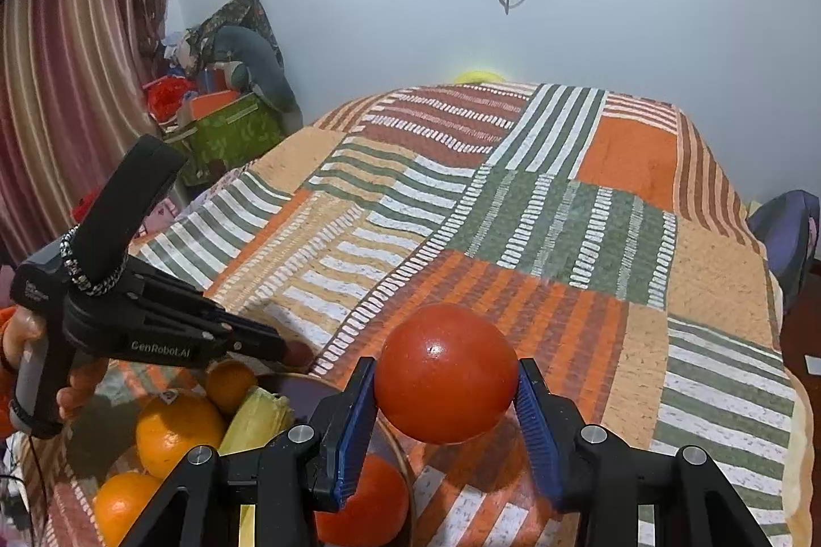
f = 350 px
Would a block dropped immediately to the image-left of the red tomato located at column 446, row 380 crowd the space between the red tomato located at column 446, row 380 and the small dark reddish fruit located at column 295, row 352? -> Yes.
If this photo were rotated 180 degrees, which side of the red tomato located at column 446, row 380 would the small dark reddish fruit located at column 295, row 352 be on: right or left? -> Right.
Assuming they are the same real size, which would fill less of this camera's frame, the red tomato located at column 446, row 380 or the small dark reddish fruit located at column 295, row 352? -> The small dark reddish fruit.
